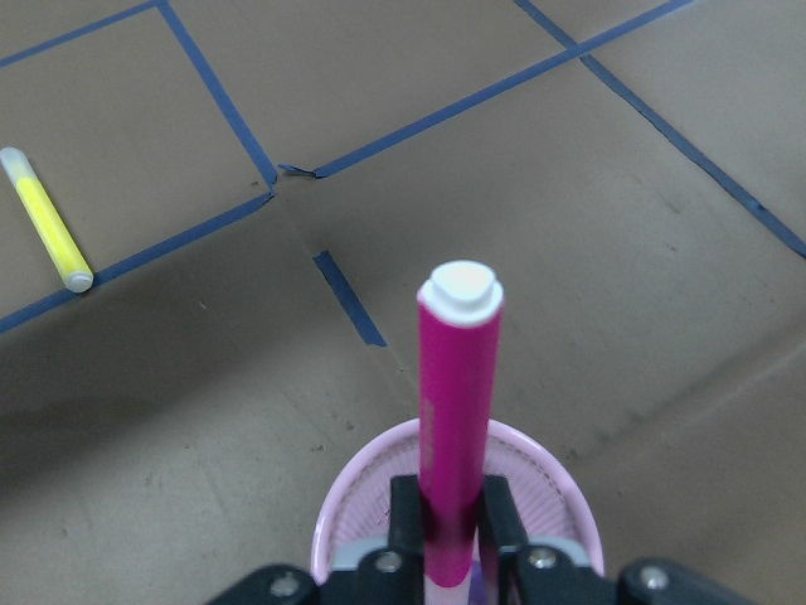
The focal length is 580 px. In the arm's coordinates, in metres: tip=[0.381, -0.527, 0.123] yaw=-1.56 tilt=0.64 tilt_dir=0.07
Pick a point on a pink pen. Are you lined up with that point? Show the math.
Pink pen: at (456, 417)
Going straight down, the gripper lands at: (449, 517)
Error right in the picture ≈ 0.001 m
Error up in the picture ≈ 0.008 m
Picture right, in the arm's axes = (cos(yaw), sin(yaw)) = (cos(-1.56), sin(-1.56)) = (0.011, -1.000)
Picture up, in the arm's axes = (-sin(yaw), cos(yaw)) = (1.000, 0.011)
Move = error right × picture right + error up × picture up = 0.001 × (0.011, -1.000) + 0.008 × (1.000, 0.011) = (0.008, -0.001) m
Target = tip + move = (0.381, -0.527) + (0.008, -0.001) = (0.389, -0.528) m
Distance to move = √(0.008² + (-0.001)²) = 0.008 m
Lined up (within 0.02 m)? 0.008 < 0.02, so yes
